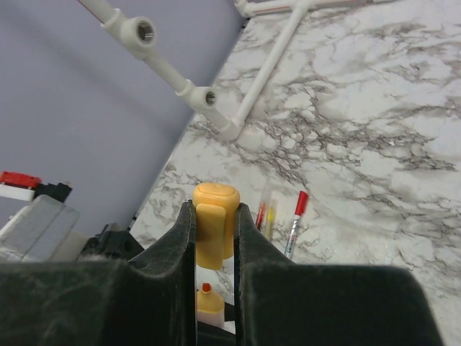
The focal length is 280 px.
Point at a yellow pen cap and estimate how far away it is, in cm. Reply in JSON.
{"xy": [215, 201], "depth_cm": 13.2}
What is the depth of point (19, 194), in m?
0.157
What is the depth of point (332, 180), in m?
0.463
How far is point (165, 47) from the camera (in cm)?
67.3
